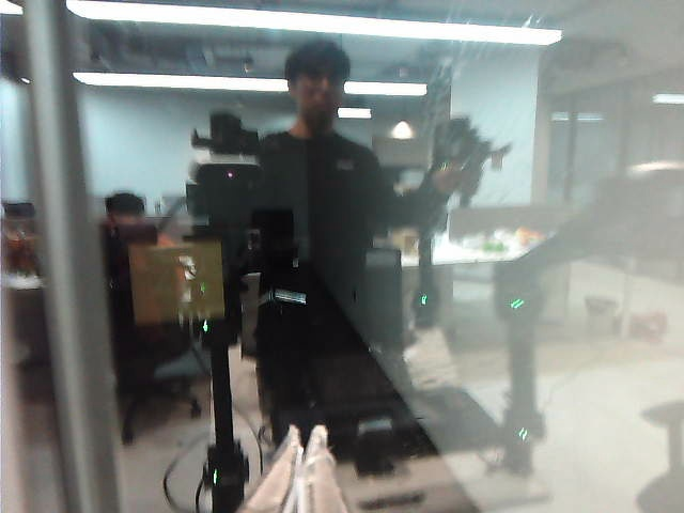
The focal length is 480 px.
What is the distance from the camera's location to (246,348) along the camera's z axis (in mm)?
1415

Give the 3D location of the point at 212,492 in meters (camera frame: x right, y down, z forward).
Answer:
(-0.253, 0.428, 0.890)

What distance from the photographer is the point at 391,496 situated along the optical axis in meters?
0.972

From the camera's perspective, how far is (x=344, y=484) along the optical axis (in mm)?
1004

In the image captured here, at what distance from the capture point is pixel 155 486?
1.022 meters

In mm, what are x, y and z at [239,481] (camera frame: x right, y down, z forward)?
(-207, 418, 910)

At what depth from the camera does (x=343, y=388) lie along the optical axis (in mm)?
1333

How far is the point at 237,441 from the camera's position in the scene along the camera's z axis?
90.1 cm

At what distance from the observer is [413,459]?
109.5 cm

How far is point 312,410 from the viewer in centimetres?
123.7

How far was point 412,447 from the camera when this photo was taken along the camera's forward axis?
1.132m
